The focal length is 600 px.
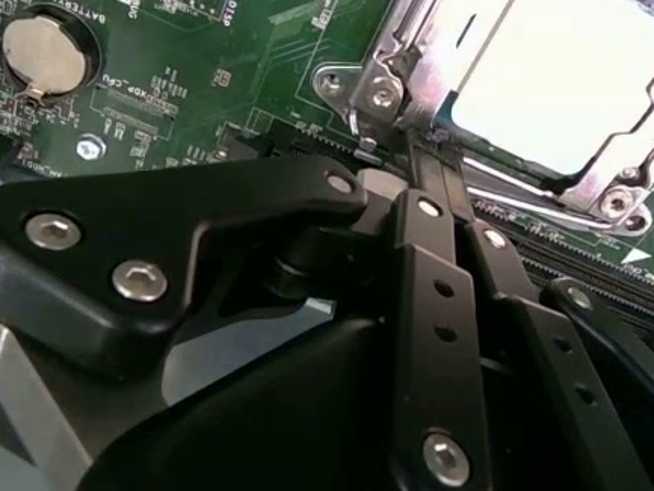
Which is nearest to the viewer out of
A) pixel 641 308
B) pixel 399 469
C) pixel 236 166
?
pixel 399 469

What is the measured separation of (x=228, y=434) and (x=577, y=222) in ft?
0.423

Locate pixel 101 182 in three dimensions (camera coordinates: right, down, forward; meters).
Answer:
(-0.032, -0.009, 0.087)

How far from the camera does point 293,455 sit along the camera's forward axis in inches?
2.65

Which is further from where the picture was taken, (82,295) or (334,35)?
(334,35)

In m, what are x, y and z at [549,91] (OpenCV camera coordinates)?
(0.052, -0.036, 0.135)

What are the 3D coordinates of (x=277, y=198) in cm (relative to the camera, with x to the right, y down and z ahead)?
(-0.8, -0.8, 10.0)

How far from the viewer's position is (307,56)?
146 mm

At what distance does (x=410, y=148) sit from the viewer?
0.141 m

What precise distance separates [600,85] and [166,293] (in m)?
0.111

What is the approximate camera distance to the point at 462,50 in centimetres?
13.3

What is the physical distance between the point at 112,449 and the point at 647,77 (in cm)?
13.2

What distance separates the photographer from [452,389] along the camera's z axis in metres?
0.074

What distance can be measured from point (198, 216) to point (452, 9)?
78 mm

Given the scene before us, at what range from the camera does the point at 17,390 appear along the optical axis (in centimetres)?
7.4

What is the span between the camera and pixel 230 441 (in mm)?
66

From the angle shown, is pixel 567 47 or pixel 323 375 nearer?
pixel 323 375

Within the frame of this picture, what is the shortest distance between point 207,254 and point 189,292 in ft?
0.046

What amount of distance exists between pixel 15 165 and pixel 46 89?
1.29 inches

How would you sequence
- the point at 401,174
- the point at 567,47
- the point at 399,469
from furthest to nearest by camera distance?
the point at 401,174
the point at 567,47
the point at 399,469

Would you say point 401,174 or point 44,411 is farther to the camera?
point 401,174

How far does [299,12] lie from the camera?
0.458 feet

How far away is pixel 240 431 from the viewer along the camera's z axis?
0.221ft
